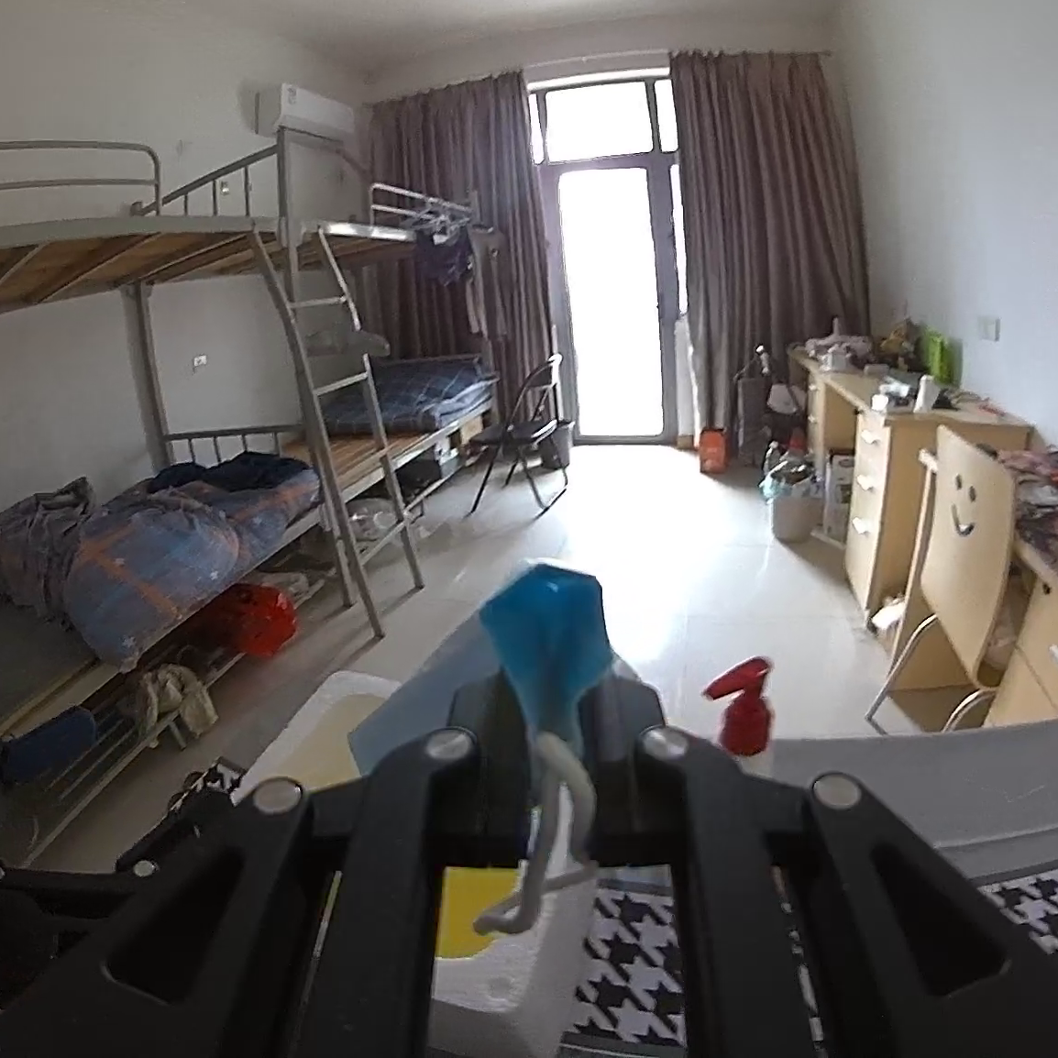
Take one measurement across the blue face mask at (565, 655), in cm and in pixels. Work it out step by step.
Physical span ≈ 1.8 cm
Opposite edges: (508, 679), (607, 638)
Span in the image = √((607 − 508)² + (679 − 638)²) = 107 px
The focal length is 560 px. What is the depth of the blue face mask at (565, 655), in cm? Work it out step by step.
Depth = focal length × physical span / span in the image = 560 × 1.8 / 107 = 9.4 cm
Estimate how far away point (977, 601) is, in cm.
84.1
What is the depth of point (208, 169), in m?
2.18
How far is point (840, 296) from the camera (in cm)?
308.4
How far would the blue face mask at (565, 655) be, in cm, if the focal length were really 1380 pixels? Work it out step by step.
Depth = focal length × physical span / span in the image = 1380 × 1.8 / 107 = 23.2 cm
